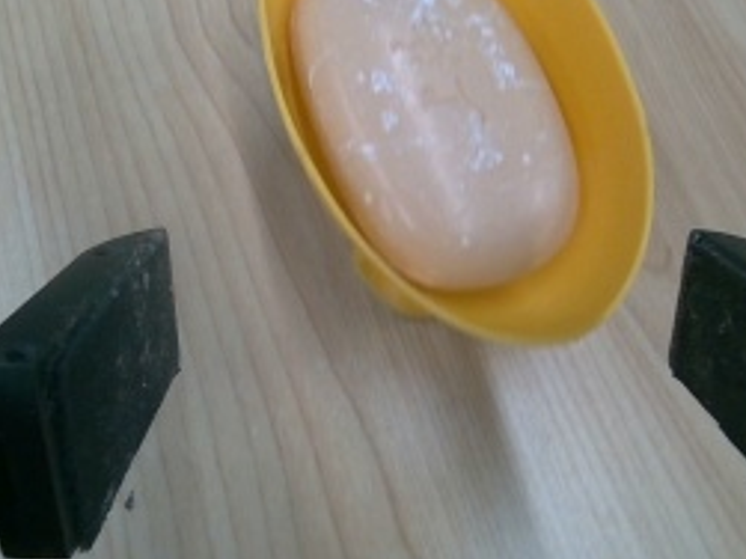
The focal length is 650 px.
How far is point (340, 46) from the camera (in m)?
0.144
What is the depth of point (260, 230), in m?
0.186
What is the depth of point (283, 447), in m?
0.168
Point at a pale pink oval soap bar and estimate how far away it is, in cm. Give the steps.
Location: (432, 105)
Opposite edges: (329, 158), (542, 75)
Size in the image = √((542 − 329)² + (158 − 75)²) = 229 px
Actual size ≈ 5.4 cm
Depth = focal length × actual size / size in the image = 650 × 5.4 / 229 = 15.3 cm
